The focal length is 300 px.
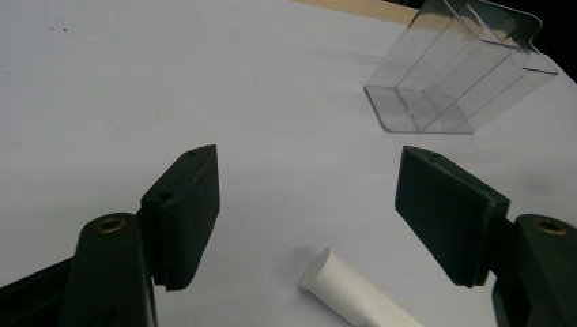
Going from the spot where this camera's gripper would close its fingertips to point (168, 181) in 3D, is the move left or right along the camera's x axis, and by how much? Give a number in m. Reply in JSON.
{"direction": "left", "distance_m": 0.042}

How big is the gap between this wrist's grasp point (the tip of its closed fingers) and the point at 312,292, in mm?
84

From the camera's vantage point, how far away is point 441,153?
11.13 inches

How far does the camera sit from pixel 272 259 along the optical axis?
17.3 centimetres

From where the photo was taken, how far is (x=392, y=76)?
0.27 metres

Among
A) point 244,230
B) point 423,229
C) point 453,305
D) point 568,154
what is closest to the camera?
point 423,229

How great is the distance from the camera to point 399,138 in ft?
0.89

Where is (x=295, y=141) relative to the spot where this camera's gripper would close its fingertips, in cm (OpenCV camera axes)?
(-0.4, -1.9, 11.6)

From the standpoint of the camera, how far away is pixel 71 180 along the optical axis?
159 mm

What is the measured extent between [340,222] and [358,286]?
2.06 inches

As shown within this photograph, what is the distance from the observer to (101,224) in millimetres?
68

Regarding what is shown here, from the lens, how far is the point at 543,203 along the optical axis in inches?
11.68

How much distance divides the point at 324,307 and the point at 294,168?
9.2 centimetres

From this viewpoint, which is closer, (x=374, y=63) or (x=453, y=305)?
(x=453, y=305)

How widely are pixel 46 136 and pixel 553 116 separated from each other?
1.876ft

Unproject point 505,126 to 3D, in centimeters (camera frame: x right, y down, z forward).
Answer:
(26.2, -4.6, 35.4)

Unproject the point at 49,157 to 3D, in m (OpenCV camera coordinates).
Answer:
(-0.132, -0.004, 0.162)

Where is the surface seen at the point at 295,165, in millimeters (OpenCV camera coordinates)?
(5, 1, 216)

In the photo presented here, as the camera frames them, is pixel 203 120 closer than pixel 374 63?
Yes

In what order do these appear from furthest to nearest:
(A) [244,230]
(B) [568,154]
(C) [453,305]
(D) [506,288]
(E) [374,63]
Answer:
(B) [568,154]
(E) [374,63]
(C) [453,305]
(A) [244,230]
(D) [506,288]

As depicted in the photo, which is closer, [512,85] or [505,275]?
[505,275]

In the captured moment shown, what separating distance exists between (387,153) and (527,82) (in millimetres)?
129

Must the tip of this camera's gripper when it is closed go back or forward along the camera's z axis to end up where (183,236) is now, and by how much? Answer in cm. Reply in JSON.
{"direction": "back", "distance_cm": 4.0}

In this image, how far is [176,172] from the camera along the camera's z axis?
8.3 centimetres

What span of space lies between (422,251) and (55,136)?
0.814ft

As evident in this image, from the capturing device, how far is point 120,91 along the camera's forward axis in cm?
19.9

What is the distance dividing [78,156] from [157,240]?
13.4 cm
